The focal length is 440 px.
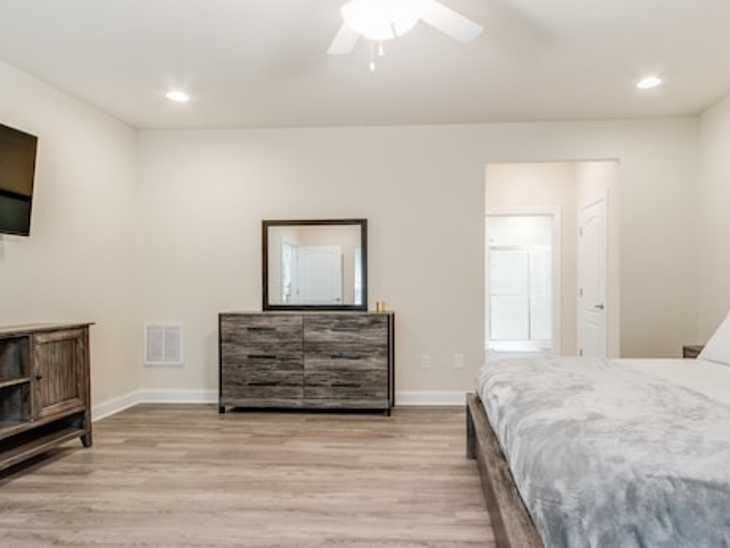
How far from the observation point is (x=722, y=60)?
8.92ft

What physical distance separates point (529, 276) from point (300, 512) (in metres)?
6.64

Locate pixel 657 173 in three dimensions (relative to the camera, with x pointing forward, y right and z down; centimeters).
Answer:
(374, 267, -91)

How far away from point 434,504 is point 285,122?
346cm

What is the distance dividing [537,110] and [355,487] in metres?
3.25

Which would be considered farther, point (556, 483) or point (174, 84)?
point (174, 84)

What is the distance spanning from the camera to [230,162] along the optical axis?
14.7 feet

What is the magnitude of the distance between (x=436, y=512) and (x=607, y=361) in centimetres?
137

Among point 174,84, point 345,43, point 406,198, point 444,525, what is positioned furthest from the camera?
point 406,198

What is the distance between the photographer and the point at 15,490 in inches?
104

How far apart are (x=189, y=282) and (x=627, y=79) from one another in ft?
13.6

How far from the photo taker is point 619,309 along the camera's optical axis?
3.77 meters

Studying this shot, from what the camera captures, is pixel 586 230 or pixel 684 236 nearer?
pixel 684 236

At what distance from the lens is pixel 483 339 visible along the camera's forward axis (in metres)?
4.02

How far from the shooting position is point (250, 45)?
289 cm

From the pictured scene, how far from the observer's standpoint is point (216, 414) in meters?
4.02

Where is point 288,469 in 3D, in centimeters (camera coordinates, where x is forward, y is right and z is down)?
(270, -44, 119)

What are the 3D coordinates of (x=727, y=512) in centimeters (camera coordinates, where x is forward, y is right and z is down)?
(96, 89, 59)

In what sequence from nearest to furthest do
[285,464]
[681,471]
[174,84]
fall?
[681,471] → [285,464] → [174,84]

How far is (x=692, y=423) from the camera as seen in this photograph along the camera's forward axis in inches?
51.7

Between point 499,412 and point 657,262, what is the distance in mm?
2861

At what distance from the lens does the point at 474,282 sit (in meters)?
4.05

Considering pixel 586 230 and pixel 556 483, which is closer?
pixel 556 483
